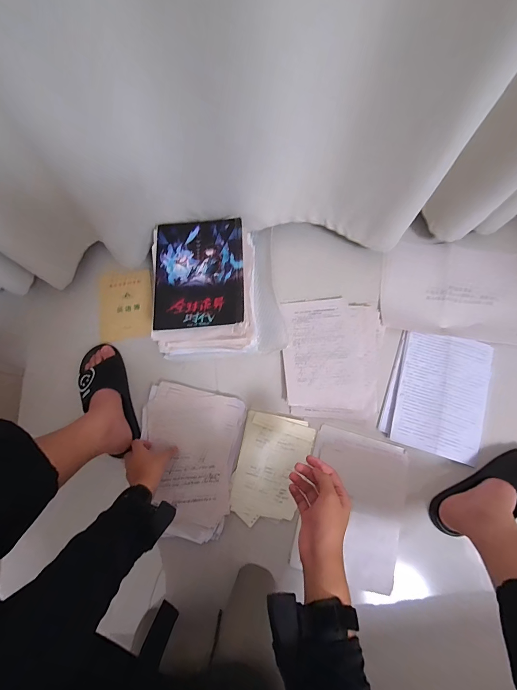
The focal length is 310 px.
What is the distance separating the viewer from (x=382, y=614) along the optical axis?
61.7cm

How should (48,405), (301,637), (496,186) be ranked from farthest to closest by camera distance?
(48,405) → (496,186) → (301,637)

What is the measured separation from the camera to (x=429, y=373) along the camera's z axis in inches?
28.62

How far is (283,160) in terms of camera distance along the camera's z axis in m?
0.663

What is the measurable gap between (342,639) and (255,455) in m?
0.385

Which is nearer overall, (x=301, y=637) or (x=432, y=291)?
(x=301, y=637)

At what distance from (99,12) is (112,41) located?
0.034 m

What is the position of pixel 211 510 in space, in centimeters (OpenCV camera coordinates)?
(-10.0, 35.7, 65.8)

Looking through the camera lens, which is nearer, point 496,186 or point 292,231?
point 496,186

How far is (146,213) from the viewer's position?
703mm

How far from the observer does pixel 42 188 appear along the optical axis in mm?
625

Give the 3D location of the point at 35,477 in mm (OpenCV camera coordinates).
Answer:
(-330, 196, 452)

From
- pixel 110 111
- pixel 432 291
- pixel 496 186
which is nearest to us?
pixel 110 111

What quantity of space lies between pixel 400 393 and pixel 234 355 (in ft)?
1.322

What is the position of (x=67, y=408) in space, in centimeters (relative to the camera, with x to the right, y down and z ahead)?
(-45.6, 15.1, 73.1)

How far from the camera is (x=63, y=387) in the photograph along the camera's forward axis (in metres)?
0.729

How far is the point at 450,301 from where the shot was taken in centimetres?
76.7

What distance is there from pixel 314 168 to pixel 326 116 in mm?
94

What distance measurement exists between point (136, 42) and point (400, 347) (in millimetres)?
773

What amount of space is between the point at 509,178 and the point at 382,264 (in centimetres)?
29.1

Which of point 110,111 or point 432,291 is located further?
point 432,291

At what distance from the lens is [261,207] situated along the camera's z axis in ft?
2.437

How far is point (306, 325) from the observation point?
0.766m
